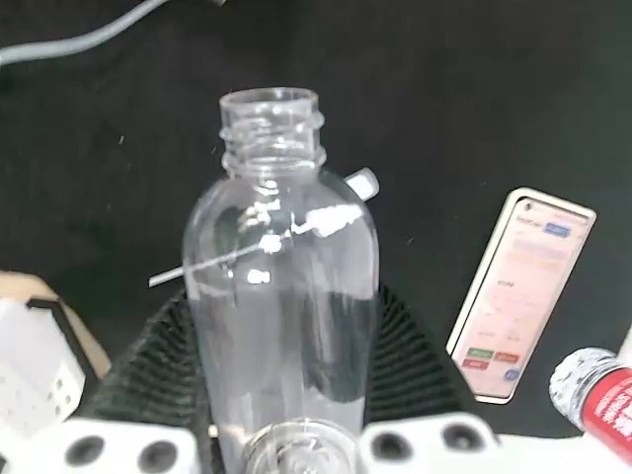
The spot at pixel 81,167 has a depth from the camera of 22.7 centimetres.
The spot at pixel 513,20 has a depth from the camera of 27.7 centimetres.
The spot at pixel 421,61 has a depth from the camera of 26.6 centimetres.
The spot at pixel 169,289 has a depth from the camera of 25.8 centimetres.
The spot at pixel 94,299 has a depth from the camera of 24.7 centimetres.
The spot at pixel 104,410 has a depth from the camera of 8.4 centimetres.
